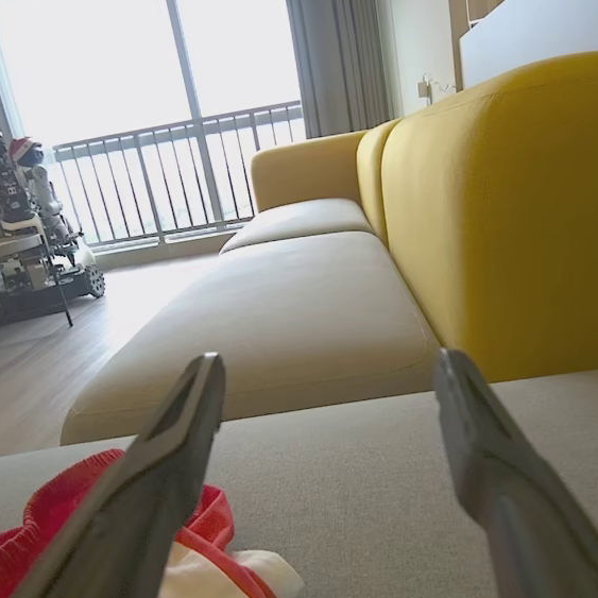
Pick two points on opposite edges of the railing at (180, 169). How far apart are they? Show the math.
Real span: about 79.5 cm
Edges: (172, 124), (193, 236)
Span in pixels = sqrt((193 - 172)^2 + (236 - 124)^2) = 114 px
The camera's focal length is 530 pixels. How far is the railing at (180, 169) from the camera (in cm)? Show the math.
Depth = focal length * real span / span in pixels = 530 * 79.5 / 114 = 369.6 cm
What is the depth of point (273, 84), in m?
3.600
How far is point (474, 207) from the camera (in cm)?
60.8
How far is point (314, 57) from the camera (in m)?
3.368
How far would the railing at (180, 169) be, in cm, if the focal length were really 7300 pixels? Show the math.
Depth = focal length * real span / span in pixels = 7300 * 79.5 / 114 = 5090.8 cm
